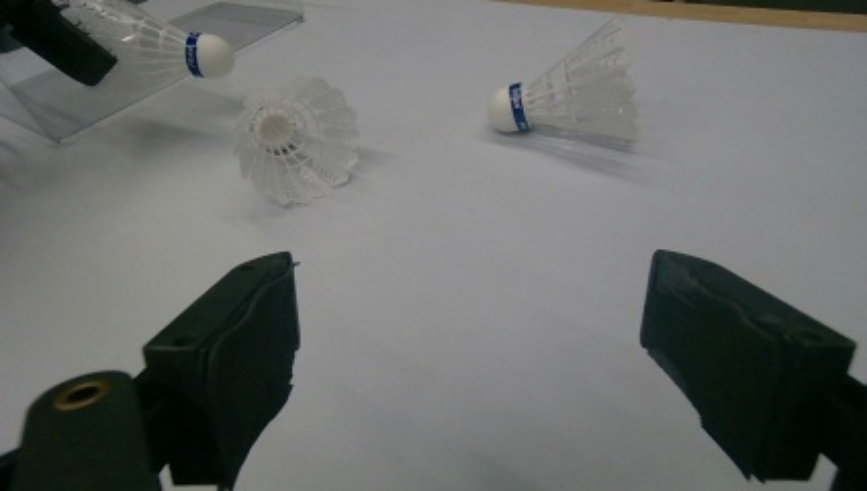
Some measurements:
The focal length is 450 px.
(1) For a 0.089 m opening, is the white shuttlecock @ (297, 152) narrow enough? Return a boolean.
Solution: true
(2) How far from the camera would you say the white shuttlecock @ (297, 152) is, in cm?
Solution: 22.4 cm from the camera.
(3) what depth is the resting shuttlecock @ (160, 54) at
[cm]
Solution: Approximately 25.6 cm.
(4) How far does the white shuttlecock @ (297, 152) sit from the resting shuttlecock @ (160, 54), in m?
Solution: Around 0.115 m, point to point.
